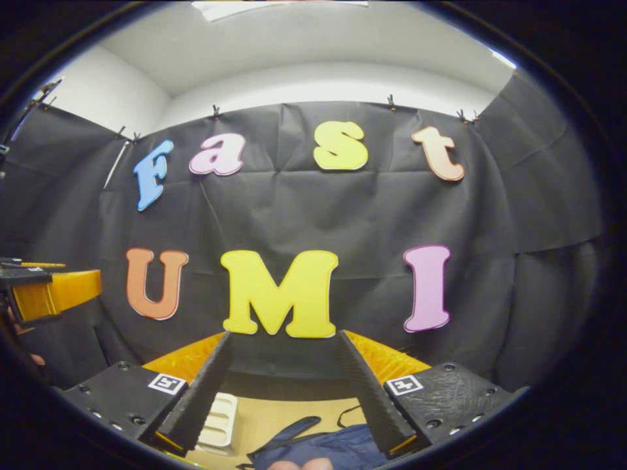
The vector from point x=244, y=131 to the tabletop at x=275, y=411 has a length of 125 cm.
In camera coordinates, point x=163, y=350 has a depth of 52 cm.
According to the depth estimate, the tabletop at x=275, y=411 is 49 cm from the camera.
